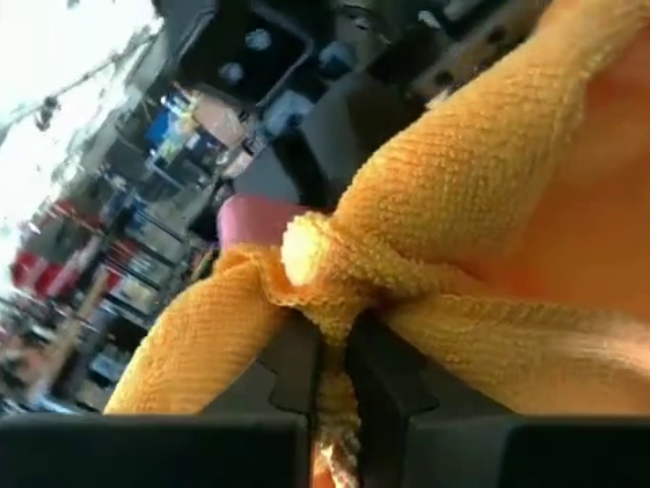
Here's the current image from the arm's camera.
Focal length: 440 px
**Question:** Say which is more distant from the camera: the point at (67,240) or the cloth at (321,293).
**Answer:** The farther one is the point at (67,240).

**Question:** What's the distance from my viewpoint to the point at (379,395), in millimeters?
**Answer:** Around 70 mm.

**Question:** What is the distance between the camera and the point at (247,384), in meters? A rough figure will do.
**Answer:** I'd say 0.06 m.

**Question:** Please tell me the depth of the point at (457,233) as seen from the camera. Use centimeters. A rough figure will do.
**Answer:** I'd say 9 cm.

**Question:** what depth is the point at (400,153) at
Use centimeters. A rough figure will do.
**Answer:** The camera is 9 cm from the point at (400,153).

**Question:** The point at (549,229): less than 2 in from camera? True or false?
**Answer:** false

